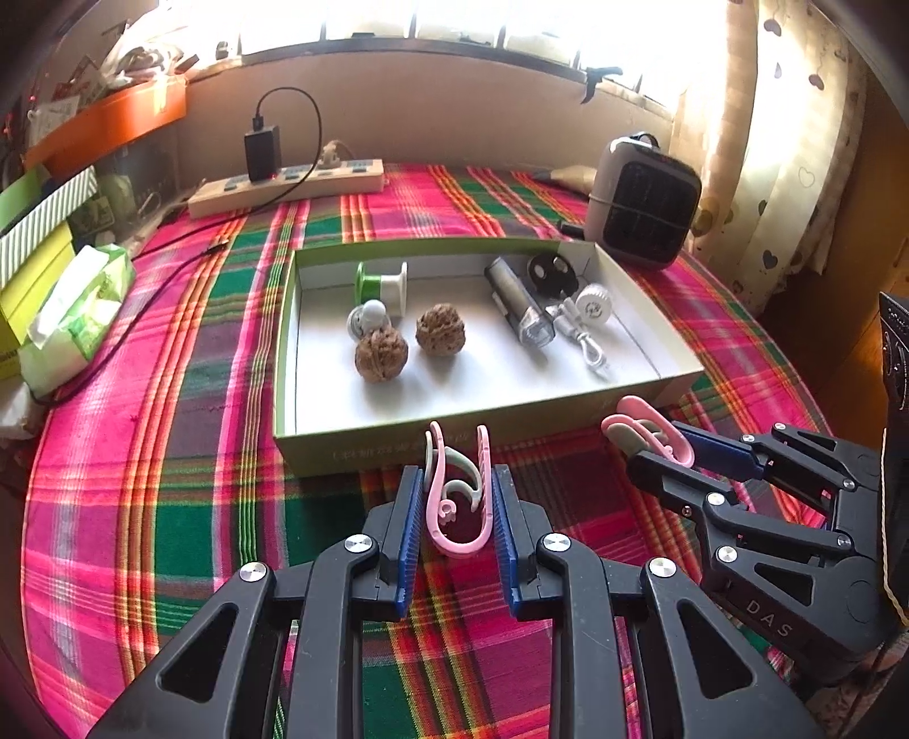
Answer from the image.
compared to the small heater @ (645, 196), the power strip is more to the left in this shot.
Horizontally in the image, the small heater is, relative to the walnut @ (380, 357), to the right.
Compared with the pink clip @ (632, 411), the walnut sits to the left in the photo.
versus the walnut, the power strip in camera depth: farther
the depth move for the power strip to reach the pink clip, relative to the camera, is closer
